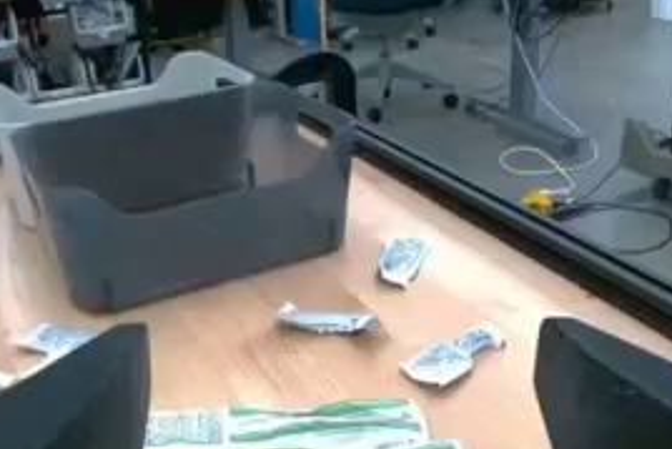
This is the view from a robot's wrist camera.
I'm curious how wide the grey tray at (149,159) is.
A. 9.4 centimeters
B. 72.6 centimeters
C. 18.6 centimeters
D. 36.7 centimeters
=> C
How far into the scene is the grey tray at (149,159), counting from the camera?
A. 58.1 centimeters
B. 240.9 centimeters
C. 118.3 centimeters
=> A
